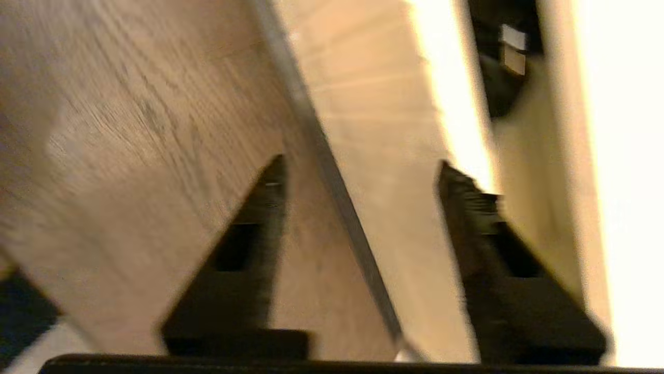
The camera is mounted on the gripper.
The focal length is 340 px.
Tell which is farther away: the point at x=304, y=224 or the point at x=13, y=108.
the point at x=304, y=224
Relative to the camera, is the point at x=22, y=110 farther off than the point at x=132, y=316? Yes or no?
no
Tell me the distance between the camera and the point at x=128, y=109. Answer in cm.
44.3 cm
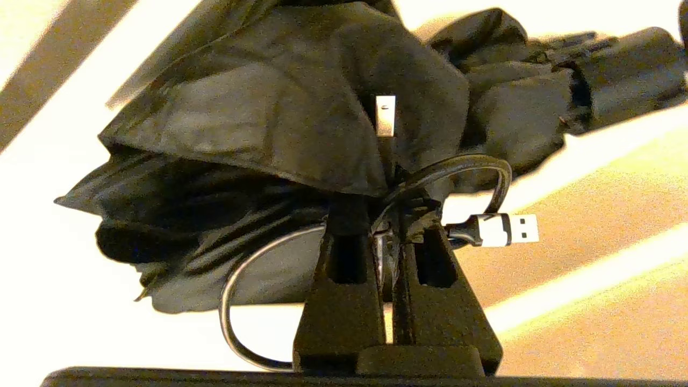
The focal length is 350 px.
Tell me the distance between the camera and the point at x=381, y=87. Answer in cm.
13.5 cm
